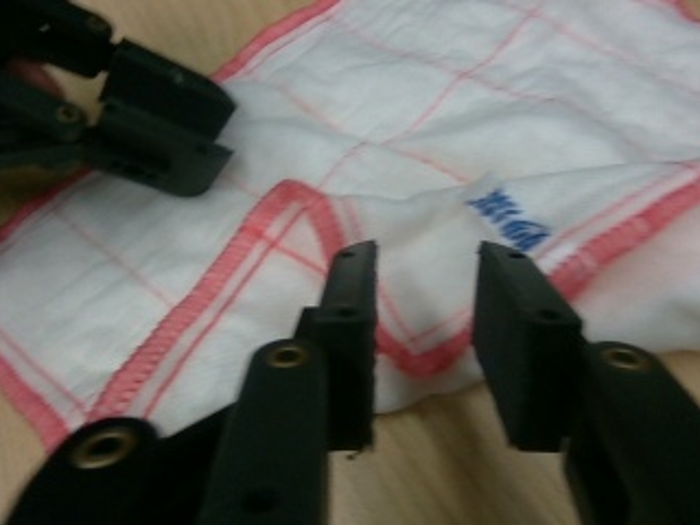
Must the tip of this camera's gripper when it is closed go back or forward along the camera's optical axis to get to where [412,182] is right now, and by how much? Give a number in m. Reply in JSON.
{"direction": "forward", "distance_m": 0.045}

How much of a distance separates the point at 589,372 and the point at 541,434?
0.015 m

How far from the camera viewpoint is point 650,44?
182mm

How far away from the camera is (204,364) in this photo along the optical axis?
13.3 centimetres

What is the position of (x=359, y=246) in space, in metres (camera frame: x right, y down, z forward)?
(0.002, -0.003, 0.101)

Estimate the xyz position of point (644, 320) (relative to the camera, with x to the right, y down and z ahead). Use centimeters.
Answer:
(7.8, 1.5, 12.1)

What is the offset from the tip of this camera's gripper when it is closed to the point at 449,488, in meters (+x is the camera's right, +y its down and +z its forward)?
(0.008, 0.049, 0.003)

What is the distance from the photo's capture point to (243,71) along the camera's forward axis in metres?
0.205

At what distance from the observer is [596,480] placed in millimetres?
65

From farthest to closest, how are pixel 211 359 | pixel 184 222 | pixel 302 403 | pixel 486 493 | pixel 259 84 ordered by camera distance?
pixel 259 84 > pixel 184 222 > pixel 211 359 > pixel 486 493 > pixel 302 403

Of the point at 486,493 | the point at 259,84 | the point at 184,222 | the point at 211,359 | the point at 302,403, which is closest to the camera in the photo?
the point at 302,403

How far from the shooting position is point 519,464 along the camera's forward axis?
115 mm

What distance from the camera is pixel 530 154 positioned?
14.8cm

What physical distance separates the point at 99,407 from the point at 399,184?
110mm

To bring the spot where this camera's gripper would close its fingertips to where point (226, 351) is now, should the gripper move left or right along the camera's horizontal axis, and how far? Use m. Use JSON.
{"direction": "left", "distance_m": 0.050}

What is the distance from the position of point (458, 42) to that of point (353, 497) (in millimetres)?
175

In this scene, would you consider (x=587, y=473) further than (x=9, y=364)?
No

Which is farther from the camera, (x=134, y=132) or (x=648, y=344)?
(x=134, y=132)

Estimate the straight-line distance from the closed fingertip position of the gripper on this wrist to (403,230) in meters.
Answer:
0.029

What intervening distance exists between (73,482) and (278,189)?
4.50 inches

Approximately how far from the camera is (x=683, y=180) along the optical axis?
122mm

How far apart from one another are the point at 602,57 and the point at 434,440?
0.161 m

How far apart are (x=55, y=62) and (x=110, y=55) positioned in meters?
0.017

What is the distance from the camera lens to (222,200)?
0.546 ft

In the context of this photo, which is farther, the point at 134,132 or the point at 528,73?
the point at 528,73

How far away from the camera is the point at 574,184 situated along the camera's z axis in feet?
0.434

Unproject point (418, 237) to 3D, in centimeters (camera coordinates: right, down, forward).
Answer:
(2.0, -0.7, 13.5)
